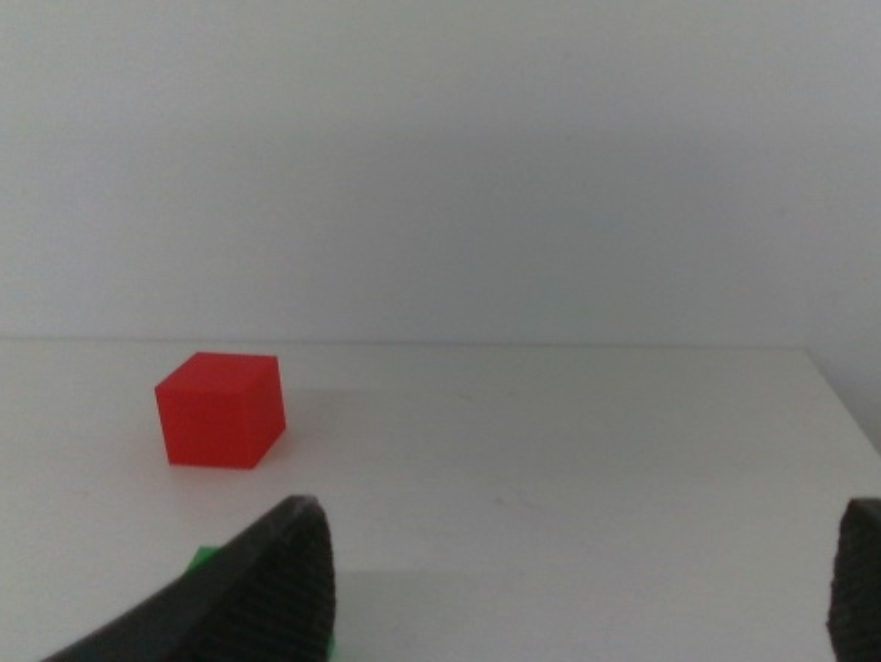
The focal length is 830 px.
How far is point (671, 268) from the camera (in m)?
0.656
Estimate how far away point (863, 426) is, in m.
0.718
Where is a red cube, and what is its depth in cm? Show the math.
Position in the image: (220, 410)
Opposite edges: (159, 411), (284, 411)
Apparent size = 284 - 159 = 125 px
Real size: about 7.2 cm
Depth = focal length * real size / apparent size = 830 * 7.2 / 125 = 47.8 cm
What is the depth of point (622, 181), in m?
0.627
